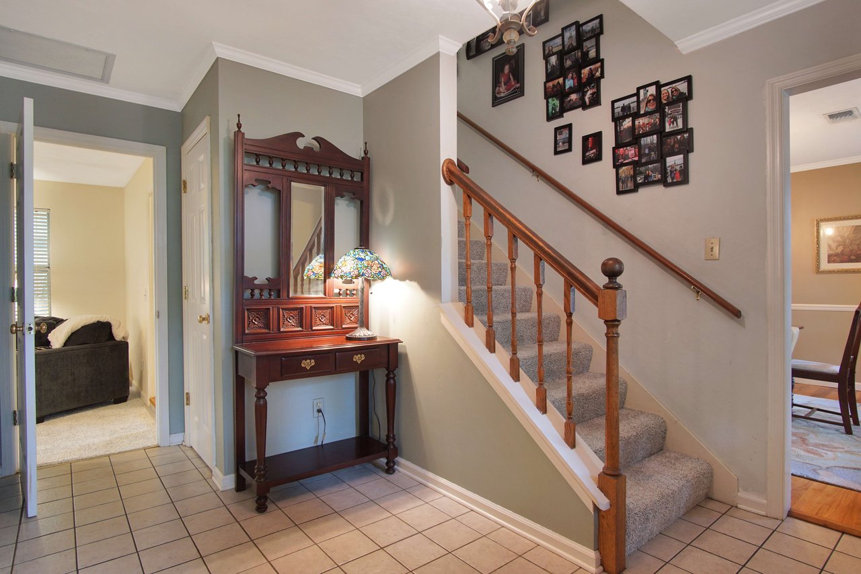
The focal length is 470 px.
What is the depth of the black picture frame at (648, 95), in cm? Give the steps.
Edges: (648, 83), (648, 113)
Actual size ≈ 17.0 cm
Size in the image = 113 - 83 = 30 px
Distance = focal length × actual size / size in the image = 470 × 17.0 / 30 = 266.3 cm
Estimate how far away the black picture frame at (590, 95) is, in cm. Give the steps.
Edges: (591, 82), (592, 108)
Actual size ≈ 16.2 cm
Size in the image = √((592 - 591)² + (108 - 82)²) = 26 px
Distance = focal length × actual size / size in the image = 470 × 16.2 / 26 = 292.8 cm
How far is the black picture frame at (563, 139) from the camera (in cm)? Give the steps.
Edges: (563, 124), (563, 154)
Actual size ≈ 19.9 cm
Size in the image = 154 - 124 = 30 px
Distance = focal length × actual size / size in the image = 470 × 19.9 / 30 = 311.8 cm
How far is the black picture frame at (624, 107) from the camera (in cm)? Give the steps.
Edges: (611, 111), (637, 103)
Actual size ≈ 16.4 cm
Size in the image = √((637 - 611)² + (111 - 103)²) = 27 px
Distance = focal length × actual size / size in the image = 470 × 16.4 / 27 = 285.5 cm
